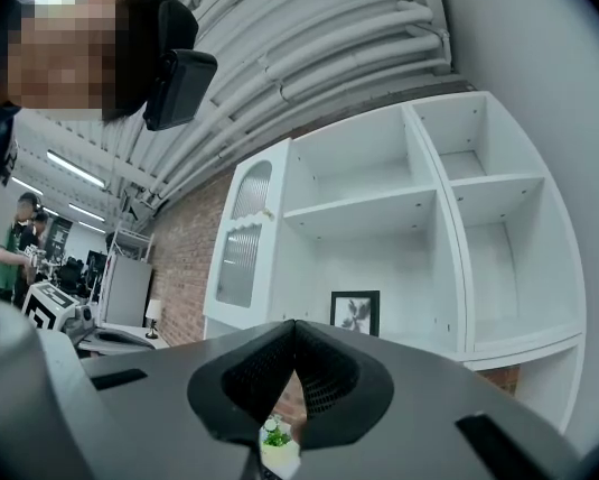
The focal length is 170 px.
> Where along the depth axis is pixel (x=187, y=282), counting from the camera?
1.301 meters
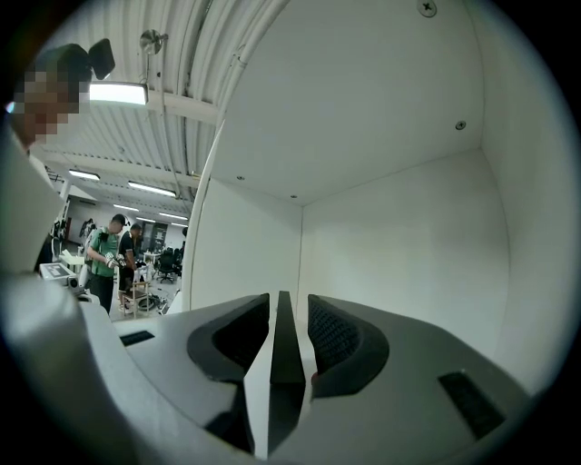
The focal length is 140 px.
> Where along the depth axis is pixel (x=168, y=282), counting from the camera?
3.431 meters
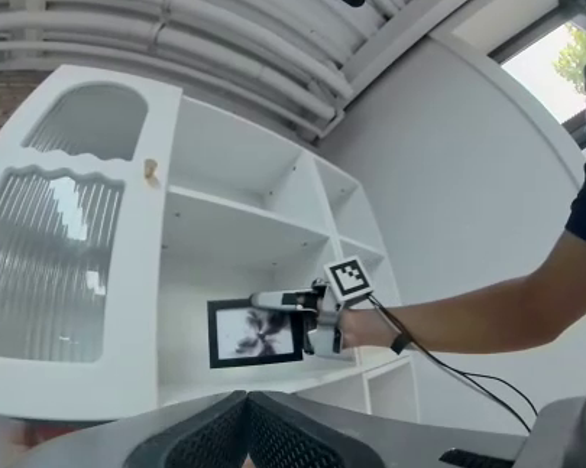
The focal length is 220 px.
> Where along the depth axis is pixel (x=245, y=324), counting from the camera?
0.322 meters
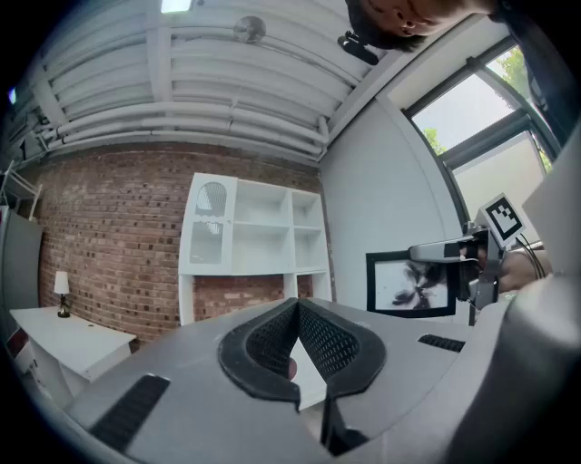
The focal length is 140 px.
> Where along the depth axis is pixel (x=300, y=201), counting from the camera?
1.265 meters
